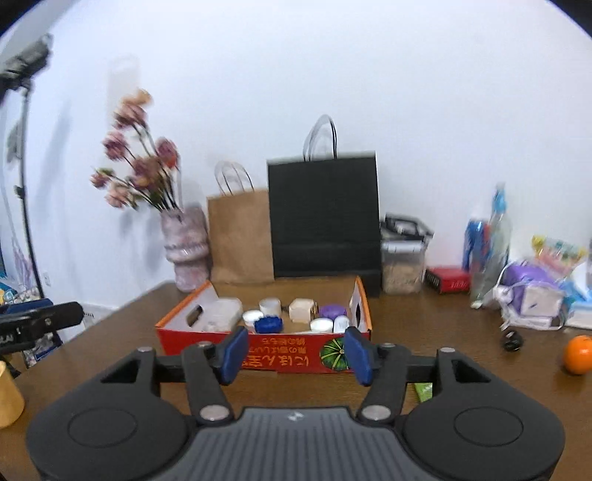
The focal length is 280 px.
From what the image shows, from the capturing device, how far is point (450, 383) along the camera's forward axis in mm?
64

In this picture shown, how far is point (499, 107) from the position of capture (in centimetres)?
49.3

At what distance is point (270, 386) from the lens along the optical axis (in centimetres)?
35.5

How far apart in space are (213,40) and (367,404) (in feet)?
3.157

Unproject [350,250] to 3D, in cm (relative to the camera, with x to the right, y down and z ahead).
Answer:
(11.8, -3.7, 60.5)

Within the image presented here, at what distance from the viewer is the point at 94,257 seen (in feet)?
3.224

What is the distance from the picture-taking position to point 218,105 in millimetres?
678

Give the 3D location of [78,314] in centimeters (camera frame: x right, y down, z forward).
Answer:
(-16.3, 3.5, 15.5)

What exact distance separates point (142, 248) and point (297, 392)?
825mm

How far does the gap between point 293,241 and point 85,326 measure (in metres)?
1.312

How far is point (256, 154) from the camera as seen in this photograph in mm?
700

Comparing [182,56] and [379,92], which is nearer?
[379,92]

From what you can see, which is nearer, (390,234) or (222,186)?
(390,234)

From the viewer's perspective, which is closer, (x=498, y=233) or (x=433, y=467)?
(x=433, y=467)

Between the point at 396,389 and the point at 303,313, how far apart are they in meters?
0.457

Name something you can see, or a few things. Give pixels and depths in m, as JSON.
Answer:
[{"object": "box", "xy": [259, 355], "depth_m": 0.373}]

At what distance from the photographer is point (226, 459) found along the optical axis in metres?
0.041

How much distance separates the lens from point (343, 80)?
23.06 inches
